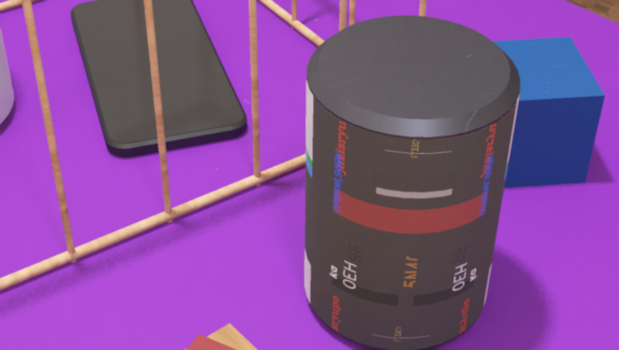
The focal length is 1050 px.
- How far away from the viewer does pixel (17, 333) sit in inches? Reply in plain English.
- Roughly 16.1 inches.
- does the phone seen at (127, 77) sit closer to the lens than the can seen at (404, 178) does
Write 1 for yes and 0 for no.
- 0
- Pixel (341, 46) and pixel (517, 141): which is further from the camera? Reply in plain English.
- That's pixel (517, 141).
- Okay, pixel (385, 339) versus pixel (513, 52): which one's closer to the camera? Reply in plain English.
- The nearer one is pixel (385, 339).
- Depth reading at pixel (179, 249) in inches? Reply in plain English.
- Maybe 17.6 inches.
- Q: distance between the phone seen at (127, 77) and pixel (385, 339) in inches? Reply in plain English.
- Roughly 8.5 inches in a straight line.
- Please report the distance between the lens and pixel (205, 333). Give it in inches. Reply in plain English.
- It's roughly 16.2 inches from the lens.
